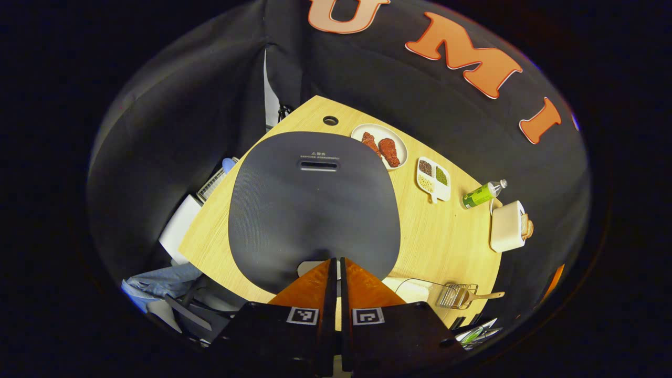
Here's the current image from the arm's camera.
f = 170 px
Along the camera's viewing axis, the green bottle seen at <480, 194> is 17.0 inches out.
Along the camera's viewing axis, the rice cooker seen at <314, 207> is 7.2 inches out.
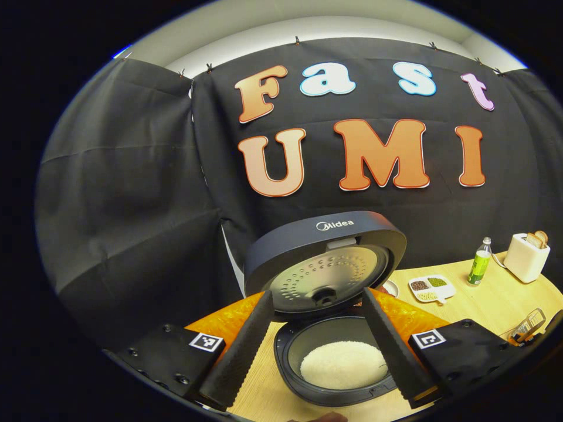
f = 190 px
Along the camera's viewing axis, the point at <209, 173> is 36.9 inches out.
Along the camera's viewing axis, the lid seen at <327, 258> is 8.7 inches out.
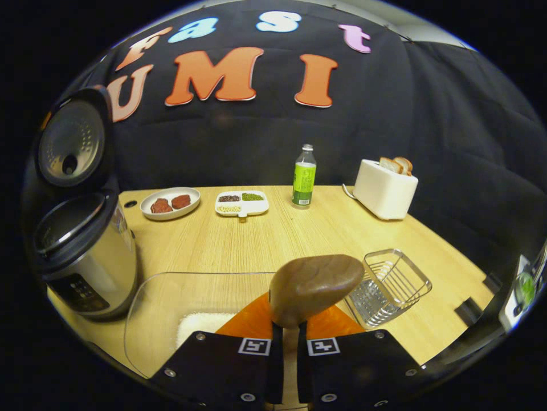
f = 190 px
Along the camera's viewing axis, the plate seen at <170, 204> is 22.2 inches out.
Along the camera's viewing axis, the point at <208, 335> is 2.6 inches out.
